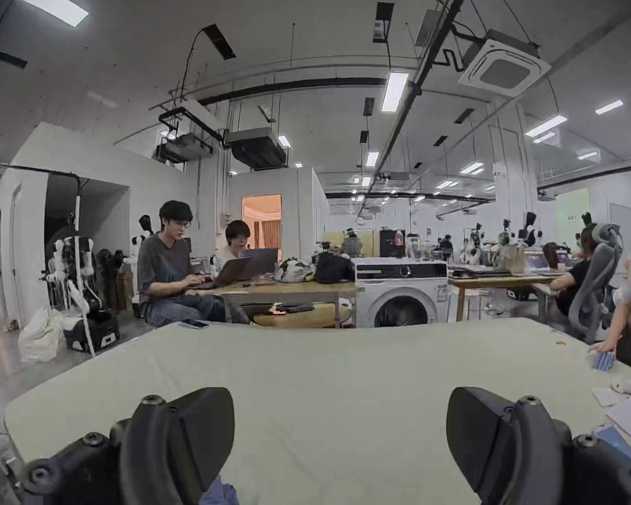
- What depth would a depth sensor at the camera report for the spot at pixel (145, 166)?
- around 4.30 m
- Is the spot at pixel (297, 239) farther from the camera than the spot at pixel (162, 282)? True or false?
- true
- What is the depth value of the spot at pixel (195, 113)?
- around 3.49 m
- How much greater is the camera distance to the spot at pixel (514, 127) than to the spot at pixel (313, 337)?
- around 3.69 m
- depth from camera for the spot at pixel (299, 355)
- around 0.83 m
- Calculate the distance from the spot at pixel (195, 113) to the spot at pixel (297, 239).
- around 3.89 m
